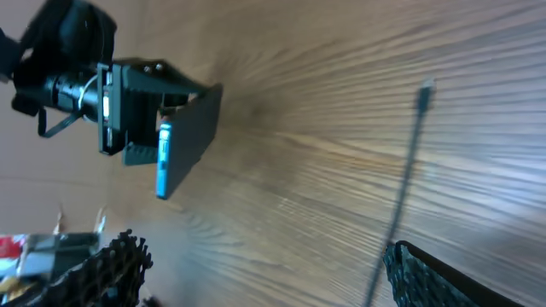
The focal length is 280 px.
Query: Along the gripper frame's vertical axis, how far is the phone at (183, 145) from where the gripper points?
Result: Down by 25 millimetres.
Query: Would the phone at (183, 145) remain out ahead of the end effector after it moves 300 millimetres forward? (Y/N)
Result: N.
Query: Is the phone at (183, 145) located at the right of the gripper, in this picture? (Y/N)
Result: N.
